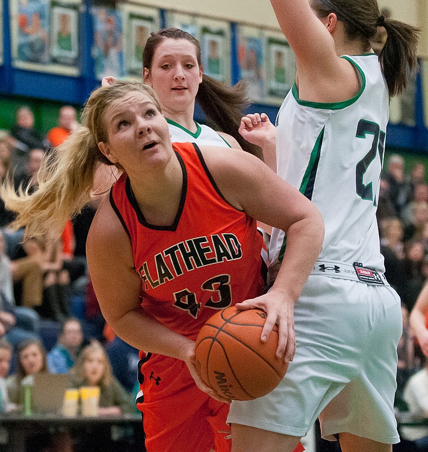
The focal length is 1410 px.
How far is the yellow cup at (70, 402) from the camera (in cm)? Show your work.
Edge pixels: (72, 388), (69, 417)
True size ~ 22.6 cm
Apparent size = sqrt((72 - 69)**2 + (417 - 388)**2) = 29 px
Depth = focal length * true size / apparent size = 1410 * 22.6 / 29 = 1098.8 cm
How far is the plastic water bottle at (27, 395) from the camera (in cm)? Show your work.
Edge pixels: (27, 375), (27, 415)
True size ~ 31.2 cm
Apparent size = 415 - 375 = 40 px
Depth = focal length * true size / apparent size = 1410 * 31.2 / 40 = 1099.8 cm
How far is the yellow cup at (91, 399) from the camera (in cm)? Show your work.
Edge pixels: (89, 386), (89, 416)
True size ~ 24.5 cm
Apparent size = 416 - 386 = 30 px
Depth = focal length * true size / apparent size = 1410 * 24.5 / 30 = 1151.5 cm
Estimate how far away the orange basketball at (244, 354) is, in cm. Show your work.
Edge pixels: (234, 306), (235, 400)
True size ~ 29.5 cm
Apparent size = sqrt((235 - 234)**2 + (400 - 306)**2) = 94 px
Depth = focal length * true size / apparent size = 1410 * 29.5 / 94 = 442.5 cm
